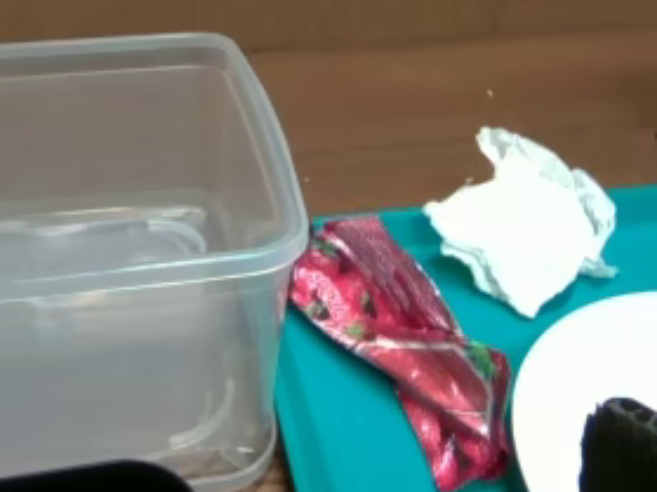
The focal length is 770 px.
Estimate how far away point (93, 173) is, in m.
0.404
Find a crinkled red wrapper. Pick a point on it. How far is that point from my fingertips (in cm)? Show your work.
Where the fingertips would meet: pixel (213, 428), depth ≈ 9.5 cm
Crinkled red wrapper: pixel (368, 297), depth ≈ 33.5 cm
Forward = object depth − fingertip depth = 33.5 − 9.5 = 24.0 cm
Right of the fingertips ≈ 6.6 cm
Down from the fingertips ≈ 2.8 cm
Distance = √(forward² + right² + down²) = √(24.0² + 6.6² + 2.8²) = 25.0 cm
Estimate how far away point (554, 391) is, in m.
0.291
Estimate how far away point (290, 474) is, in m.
0.277
